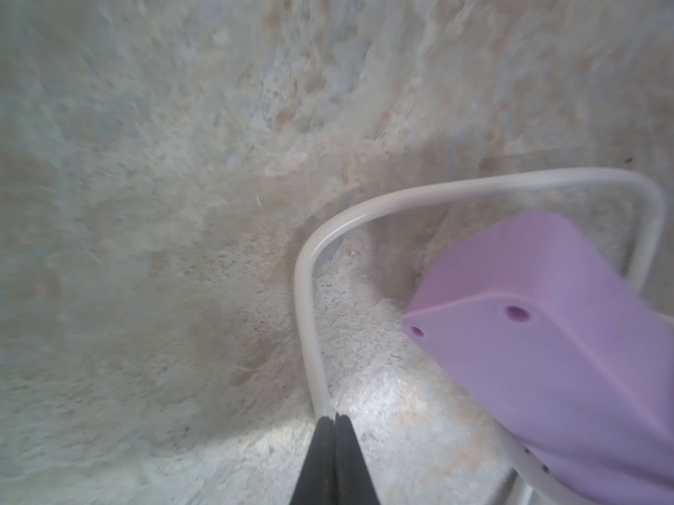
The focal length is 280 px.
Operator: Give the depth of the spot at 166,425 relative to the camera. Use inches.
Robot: Maybe 3.9 in.
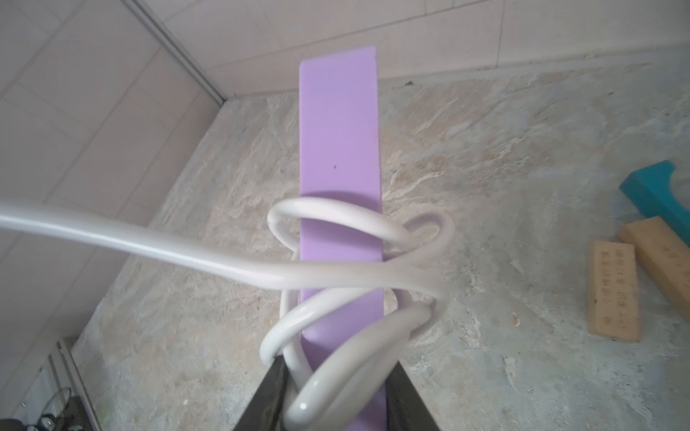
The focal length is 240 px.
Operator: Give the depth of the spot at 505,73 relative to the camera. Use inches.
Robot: Maybe 13.9 in.
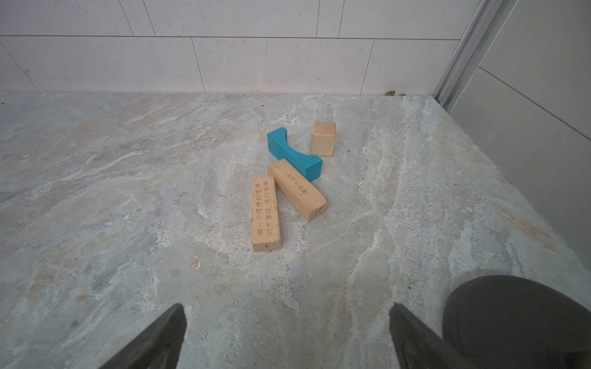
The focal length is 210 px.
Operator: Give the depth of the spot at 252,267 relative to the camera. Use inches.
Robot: Maybe 7.0 in.
